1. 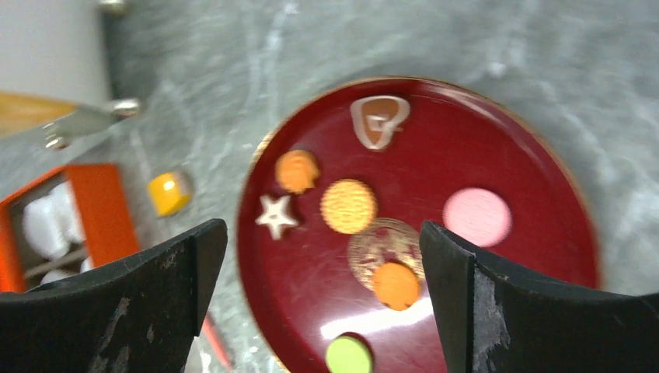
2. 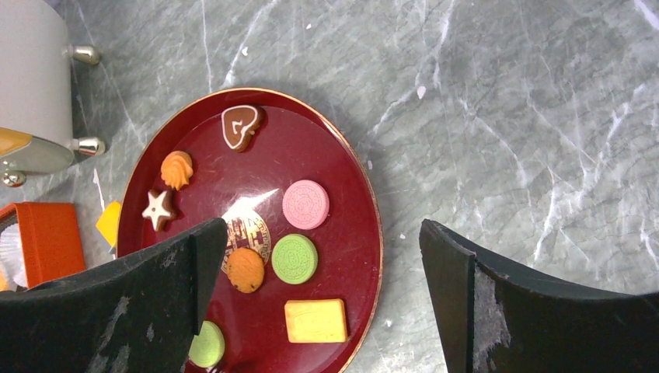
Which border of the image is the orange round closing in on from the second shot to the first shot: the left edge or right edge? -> right edge
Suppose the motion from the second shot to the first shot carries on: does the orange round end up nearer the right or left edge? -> right
